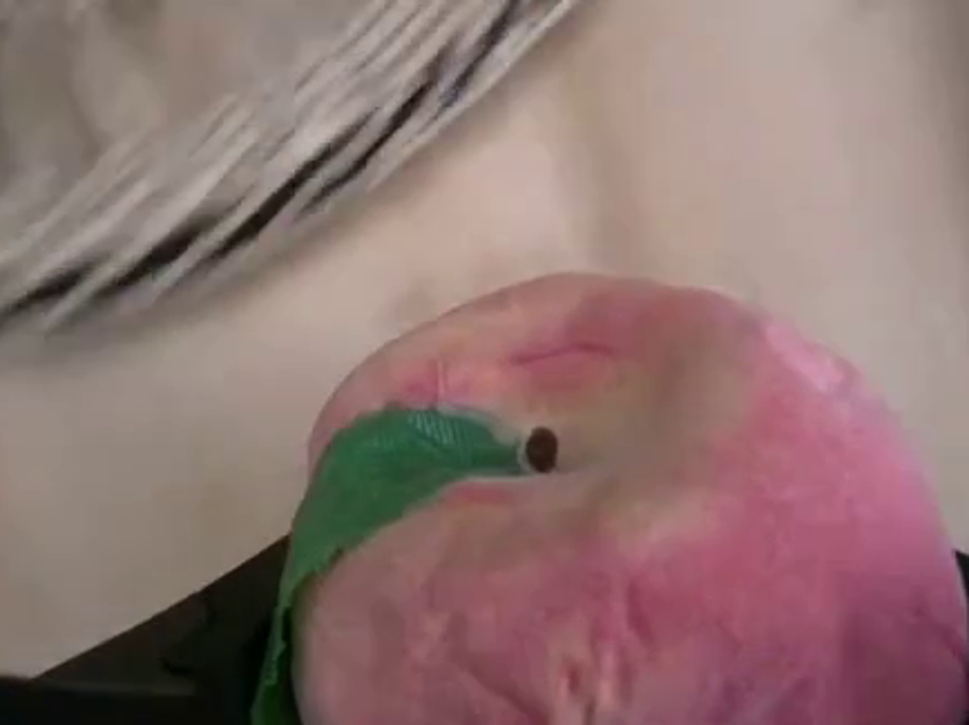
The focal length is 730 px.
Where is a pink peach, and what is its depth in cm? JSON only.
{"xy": [644, 556], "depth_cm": 6.0}
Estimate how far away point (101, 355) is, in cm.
14.2
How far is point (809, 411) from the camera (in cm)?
7.0
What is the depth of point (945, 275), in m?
0.140
